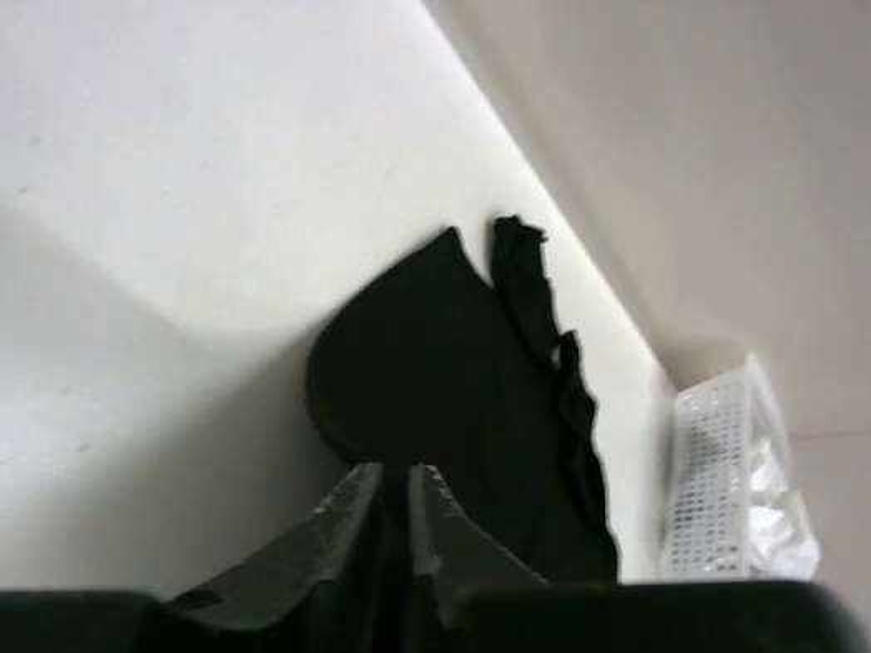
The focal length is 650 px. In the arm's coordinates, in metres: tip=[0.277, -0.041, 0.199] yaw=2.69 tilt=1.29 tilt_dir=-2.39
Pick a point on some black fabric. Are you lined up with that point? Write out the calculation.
Black fabric: pixel (449, 373)
Spot straight below the gripper: (47, 516)
Error right in the picture ~ 0.264 m
Error up in the picture ~ 0.119 m
Picture right, in the arm's axes = (cos(yaw), sin(yaw)) = (cos(2.69), sin(2.69)) = (-0.900, 0.436)
Picture up, in the arm's axes = (-sin(yaw), cos(yaw)) = (-0.436, -0.900)
Move = error right * picture right + error up * picture up = 0.264 * (-0.900, 0.436) + 0.119 * (-0.436, -0.900) = (-0.289, 0.008) m
New position = tip + move = (0.277, -0.041) + (-0.289, 0.008) = (-0.012, -0.033) m
Distance to move = sqrt((-0.289)**2 + 0.008**2) = 0.289 m
Lined up (within 0.02 m)? 0.289 >= 0.02, so no
